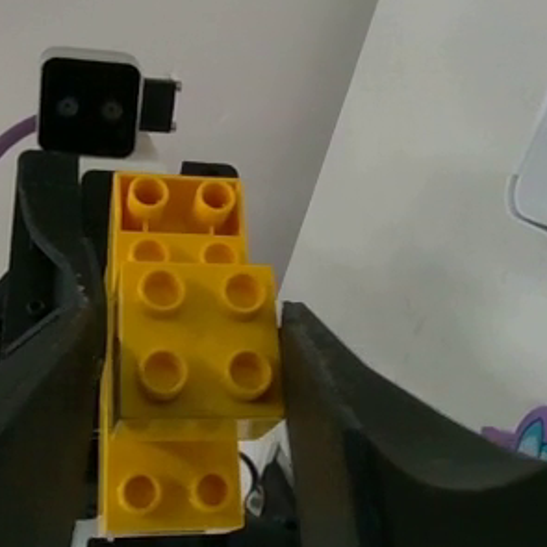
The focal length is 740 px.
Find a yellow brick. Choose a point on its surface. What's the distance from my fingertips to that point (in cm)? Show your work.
Where the fingertips would meet: pixel (188, 318), depth ≈ 14.9 cm
Yellow brick: pixel (197, 366), depth ≈ 13.6 cm
Ahead = object depth − fingertip depth = 13.6 − 14.9 = -1.3 cm
Right of the fingertips ≈ 0.2 cm
Down from the fingertips ≈ 0.7 cm
Total distance = √(ahead² + right² + down²) = √((-1.3)² + 0.2² + 0.7²) = 1.5 cm
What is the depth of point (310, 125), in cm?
80.9
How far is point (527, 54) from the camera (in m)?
0.439
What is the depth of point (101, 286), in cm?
19.5
